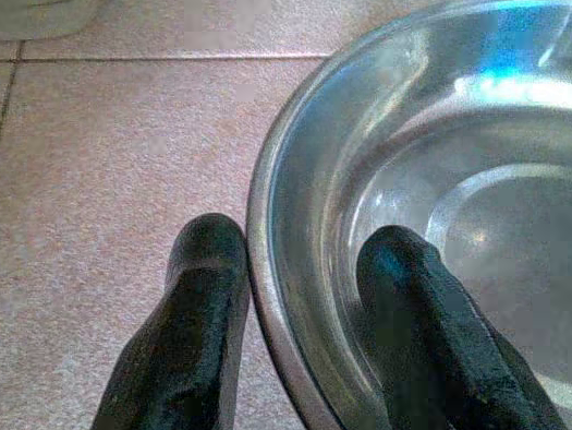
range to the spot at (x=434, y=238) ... 132 millimeters
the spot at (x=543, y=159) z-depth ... 146 millimeters
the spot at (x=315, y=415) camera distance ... 81 millimeters
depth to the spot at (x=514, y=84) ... 150 millimeters
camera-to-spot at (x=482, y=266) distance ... 127 millimeters
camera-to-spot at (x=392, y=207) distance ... 135 millimeters
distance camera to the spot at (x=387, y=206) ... 135 millimeters
